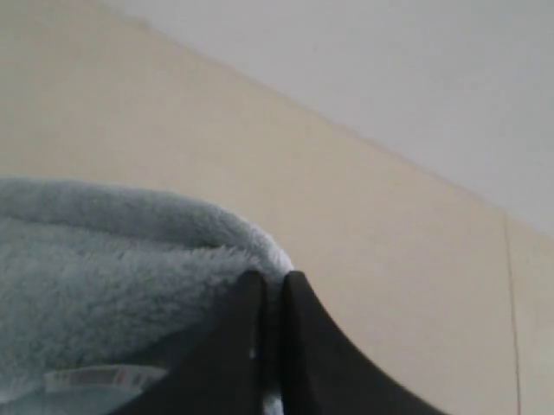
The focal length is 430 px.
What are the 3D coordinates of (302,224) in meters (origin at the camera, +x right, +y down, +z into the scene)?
(0.031, 0.044, 0.491)

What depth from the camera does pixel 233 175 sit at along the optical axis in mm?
489

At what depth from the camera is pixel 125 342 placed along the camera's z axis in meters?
0.13

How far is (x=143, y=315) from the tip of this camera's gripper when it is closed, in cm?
3.9

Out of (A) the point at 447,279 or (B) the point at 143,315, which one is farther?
(A) the point at 447,279

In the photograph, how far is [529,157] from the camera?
541 mm

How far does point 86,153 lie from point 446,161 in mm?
457

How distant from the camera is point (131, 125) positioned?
0.47 metres

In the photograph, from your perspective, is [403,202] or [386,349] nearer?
[386,349]

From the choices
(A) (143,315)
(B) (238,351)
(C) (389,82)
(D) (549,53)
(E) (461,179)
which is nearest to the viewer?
(B) (238,351)

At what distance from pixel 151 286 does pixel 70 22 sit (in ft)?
1.61

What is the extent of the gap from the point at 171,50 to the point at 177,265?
0.48 metres

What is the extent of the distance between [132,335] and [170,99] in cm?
41.8

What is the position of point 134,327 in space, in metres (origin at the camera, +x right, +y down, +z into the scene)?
(-0.042, 0.042, 0.127)

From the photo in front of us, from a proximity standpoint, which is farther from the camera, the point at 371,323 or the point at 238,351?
the point at 371,323

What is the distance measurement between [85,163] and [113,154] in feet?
0.10

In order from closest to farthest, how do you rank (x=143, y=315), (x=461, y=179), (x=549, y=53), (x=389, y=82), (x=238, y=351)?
(x=238, y=351) → (x=143, y=315) → (x=549, y=53) → (x=389, y=82) → (x=461, y=179)

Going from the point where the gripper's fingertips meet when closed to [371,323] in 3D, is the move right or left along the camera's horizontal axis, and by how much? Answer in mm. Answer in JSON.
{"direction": "right", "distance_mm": 103}

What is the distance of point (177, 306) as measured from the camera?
0.12 metres

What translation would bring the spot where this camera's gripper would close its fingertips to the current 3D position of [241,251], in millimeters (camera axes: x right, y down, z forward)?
(-10, -13, 5)

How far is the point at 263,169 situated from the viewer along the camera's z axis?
51.0 cm

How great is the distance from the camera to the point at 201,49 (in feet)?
1.84

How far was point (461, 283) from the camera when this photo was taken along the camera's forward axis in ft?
1.78

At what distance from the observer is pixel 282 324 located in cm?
10.0

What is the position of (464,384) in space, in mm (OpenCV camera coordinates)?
(205, 216, 469)

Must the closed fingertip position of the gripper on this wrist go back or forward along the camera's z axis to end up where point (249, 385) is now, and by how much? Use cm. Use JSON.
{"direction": "back", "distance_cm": 5.3}

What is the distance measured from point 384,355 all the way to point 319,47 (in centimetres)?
35.0
